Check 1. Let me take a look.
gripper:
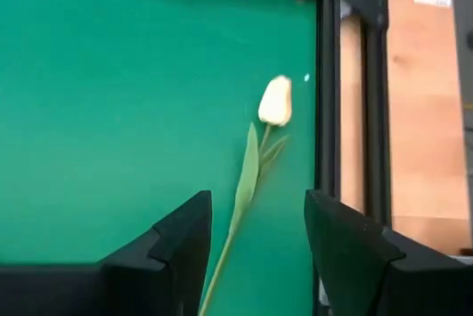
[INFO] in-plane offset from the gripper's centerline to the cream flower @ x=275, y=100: right: 3.1 cm, up: 0.3 cm
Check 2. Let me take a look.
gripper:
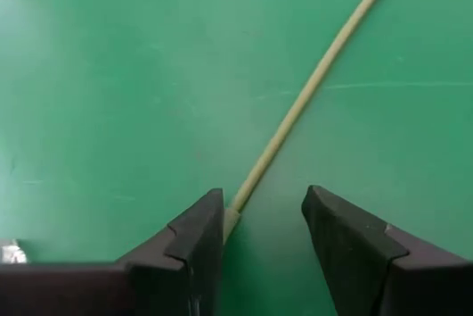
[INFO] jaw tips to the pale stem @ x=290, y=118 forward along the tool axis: 1.9 cm
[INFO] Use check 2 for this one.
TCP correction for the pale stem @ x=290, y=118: right: 1.2 cm, up: 2.8 cm
